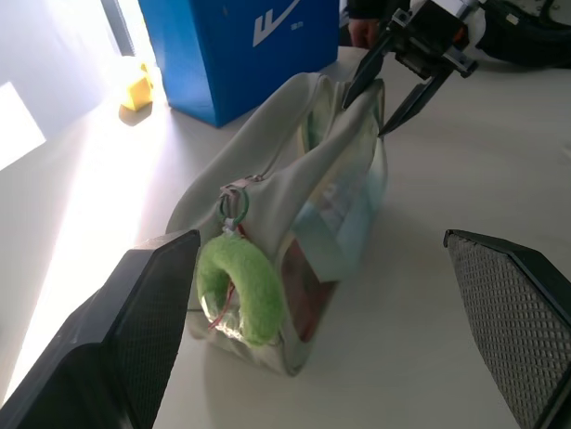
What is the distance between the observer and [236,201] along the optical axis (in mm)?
208

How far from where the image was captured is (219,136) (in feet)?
1.799

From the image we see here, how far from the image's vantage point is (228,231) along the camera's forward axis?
0.206 meters

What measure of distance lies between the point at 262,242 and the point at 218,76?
0.388m

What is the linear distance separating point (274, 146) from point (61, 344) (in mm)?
226

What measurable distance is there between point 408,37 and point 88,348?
33.3 centimetres

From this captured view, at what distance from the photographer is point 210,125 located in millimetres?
573

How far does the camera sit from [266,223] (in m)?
0.205

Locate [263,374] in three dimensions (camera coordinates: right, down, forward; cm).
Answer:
(-1.7, 12.1, 27.4)

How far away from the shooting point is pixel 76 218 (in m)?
0.440

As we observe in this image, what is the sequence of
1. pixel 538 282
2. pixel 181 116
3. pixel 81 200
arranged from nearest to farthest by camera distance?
pixel 538 282 < pixel 81 200 < pixel 181 116

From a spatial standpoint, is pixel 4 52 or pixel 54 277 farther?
pixel 4 52

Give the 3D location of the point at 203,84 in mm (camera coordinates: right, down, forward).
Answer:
(-116, -185, 522)

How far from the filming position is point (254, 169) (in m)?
0.258

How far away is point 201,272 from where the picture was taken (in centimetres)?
21.0

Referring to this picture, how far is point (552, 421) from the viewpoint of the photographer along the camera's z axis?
62mm

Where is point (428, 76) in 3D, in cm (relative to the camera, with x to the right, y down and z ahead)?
(13.0, -12.5, 32.9)

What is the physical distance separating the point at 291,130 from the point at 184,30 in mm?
304

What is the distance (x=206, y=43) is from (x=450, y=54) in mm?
314

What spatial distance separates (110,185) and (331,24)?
47.3 centimetres

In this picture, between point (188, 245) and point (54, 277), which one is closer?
point (188, 245)

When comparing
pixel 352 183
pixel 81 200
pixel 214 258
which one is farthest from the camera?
pixel 81 200

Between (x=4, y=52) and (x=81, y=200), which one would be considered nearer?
(x=81, y=200)
